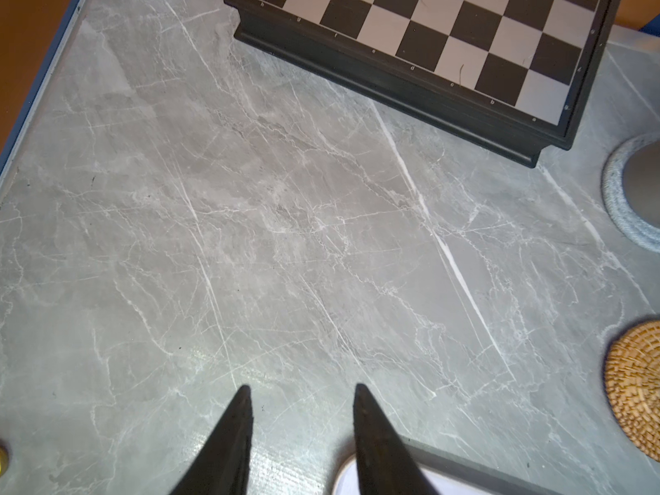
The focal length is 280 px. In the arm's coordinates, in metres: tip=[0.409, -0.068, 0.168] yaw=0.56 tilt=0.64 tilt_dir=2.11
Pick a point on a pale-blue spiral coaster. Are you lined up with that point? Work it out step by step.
Pale-blue spiral coaster: at (624, 215)
Going straight down, the gripper lands at: (303, 335)
Gap right in the picture ~ 0.286 m
Gap up in the picture ~ 0.096 m
Picture right, in the arm's axes = (cos(yaw), sin(yaw)) = (cos(0.56), sin(0.56)) = (0.847, 0.531)
Picture up, in the arm's axes = (-sin(yaw), cos(yaw)) = (-0.531, 0.847)
Move = gap right * picture right + gap up * picture up = 0.286 * (0.847, 0.531) + 0.096 * (-0.531, 0.847) = (0.191, 0.233) m
Target = tip + move = (0.409, -0.068) + (0.191, 0.233) = (0.600, 0.165) m
Length of the move = sqrt(0.191**2 + 0.233**2) = 0.301 m
Lined up (within 0.02 m)? 0.301 >= 0.02, so no
